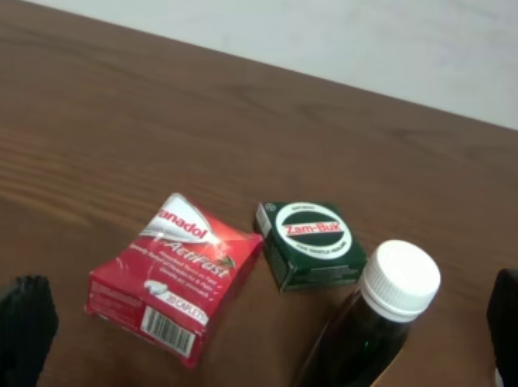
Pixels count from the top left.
Q: Range to the red Panadol box @ (176, 281)? Answer in metres.
A: 0.256 meters
Q: the green Zam-Buk tin @ (309, 242) less than 0.5 meters from the end effector fingertips
(yes/no)
A: Yes
Q: How far ahead along the tool axis is the white cap @ (404, 277) from the TCP? Answer in metres.
A: 0.075 meters
Q: Which way is the white cap @ (404, 277) from the gripper, left or right?
A: Right
Q: Left/right offset of the red Panadol box @ (176, 281) with respect to the end effector? Answer in metres.
A: Left 0.047 meters
